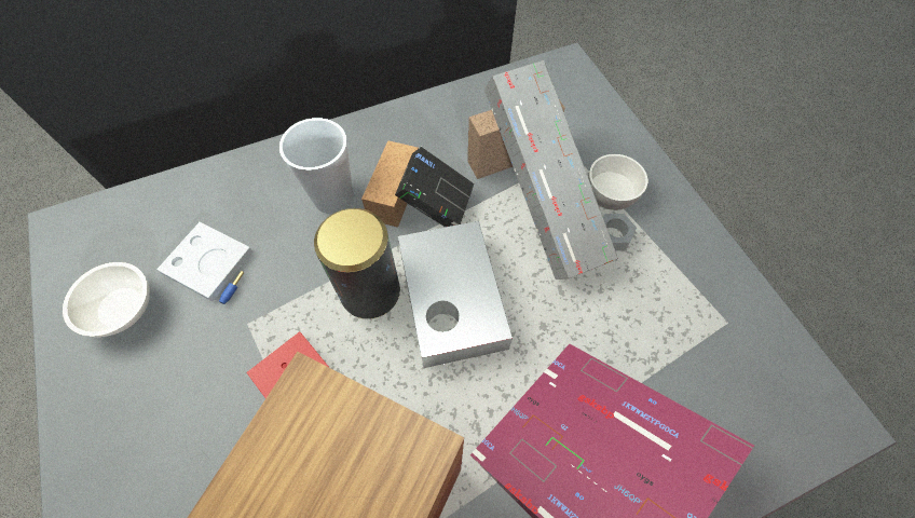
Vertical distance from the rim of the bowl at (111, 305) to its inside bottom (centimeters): 2.5
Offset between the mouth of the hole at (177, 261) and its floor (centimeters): 0.7
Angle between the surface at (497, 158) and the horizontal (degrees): 90
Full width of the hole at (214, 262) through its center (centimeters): 3.5
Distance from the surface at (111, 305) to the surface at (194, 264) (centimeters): 9.2
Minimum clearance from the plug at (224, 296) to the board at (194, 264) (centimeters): 0.6
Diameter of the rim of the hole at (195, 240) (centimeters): 1.4
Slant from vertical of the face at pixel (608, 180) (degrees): 90
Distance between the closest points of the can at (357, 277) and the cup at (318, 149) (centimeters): 7.1
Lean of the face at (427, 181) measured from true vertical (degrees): 54
